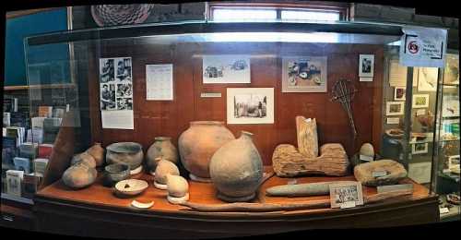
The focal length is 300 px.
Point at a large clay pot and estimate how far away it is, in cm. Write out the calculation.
Location: (237, 169)
Opposite edges: (231, 201), (242, 131)
Apparent size = sqrt((242 - 231)**2 + (201 - 131)**2) = 71 px
Real size ~ 39.9 cm
Distance = focal length * real size / apparent size = 300 * 39.9 / 71 = 168.6 cm
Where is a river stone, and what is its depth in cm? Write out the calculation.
Location: (380, 166)
Opposite edges: (354, 174), (406, 171)
Apparent size = sqrt((406 - 354)**2 + (174 - 171)**2) = 52 px
Real size ~ 33.2 cm
Distance = focal length * real size / apparent size = 300 * 33.2 / 52 = 191.5 cm
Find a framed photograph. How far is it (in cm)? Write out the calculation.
Location: (304, 74)
Opposite edges: (282, 75), (325, 73)
Apparent size = sqrt((325 - 282)**2 + (75 - 73)**2) = 43 px
Real size ~ 25.7 cm
Distance = focal length * real size / apparent size = 300 * 25.7 / 43 = 179.3 cm
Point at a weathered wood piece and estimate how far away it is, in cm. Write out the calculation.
Location: (285, 205)
Opposite edges: (183, 209), (410, 194)
Apparent size = sqrt((410 - 183)**2 + (209 - 194)**2) = 227 px
Real size ~ 128.2 cm
Distance = focal length * real size / apparent size = 300 * 128.2 / 227 = 169.4 cm
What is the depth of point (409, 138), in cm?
207.3
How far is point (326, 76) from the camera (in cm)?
181.9
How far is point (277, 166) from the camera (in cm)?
191.3
